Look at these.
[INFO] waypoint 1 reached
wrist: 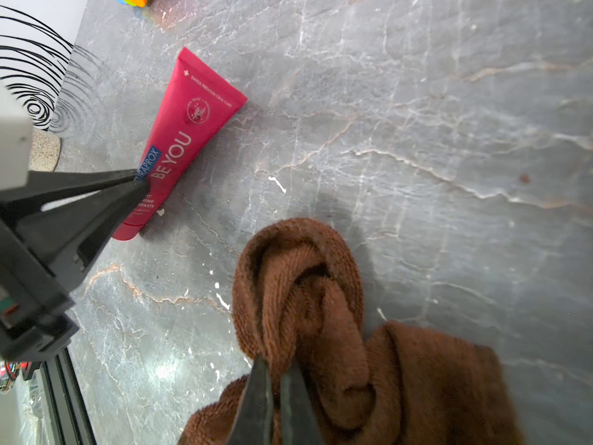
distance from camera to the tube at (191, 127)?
~6.2in.
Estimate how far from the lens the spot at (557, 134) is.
~3.4in.
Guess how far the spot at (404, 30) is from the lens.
~4.6in.
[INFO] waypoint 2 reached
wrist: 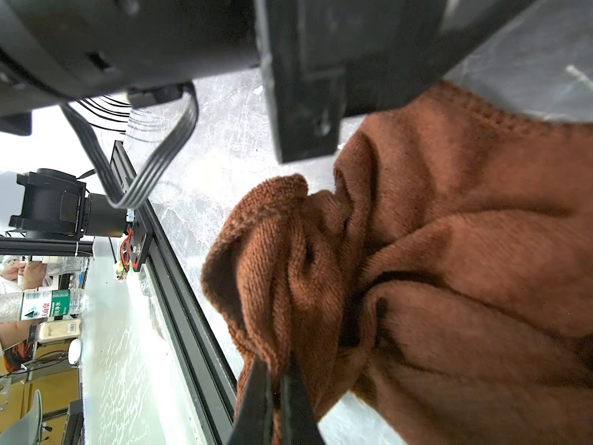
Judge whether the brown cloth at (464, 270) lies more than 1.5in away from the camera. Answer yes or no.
Yes.
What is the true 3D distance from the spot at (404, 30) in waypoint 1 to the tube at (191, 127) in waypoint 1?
~4.9in.
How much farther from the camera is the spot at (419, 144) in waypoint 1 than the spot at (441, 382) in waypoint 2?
0.8in.
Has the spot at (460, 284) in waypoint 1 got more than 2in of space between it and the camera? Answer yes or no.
Yes.
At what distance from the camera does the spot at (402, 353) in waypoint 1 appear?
~3.3in.
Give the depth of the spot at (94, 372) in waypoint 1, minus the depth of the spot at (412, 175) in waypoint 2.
4.5in.
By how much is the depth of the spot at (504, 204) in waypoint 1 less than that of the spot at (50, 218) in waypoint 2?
8.2in.
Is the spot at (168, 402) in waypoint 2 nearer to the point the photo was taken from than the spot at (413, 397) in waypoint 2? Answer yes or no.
No.
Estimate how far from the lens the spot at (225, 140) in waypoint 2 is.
~9.2in.
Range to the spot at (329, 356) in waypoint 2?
~3.4in.
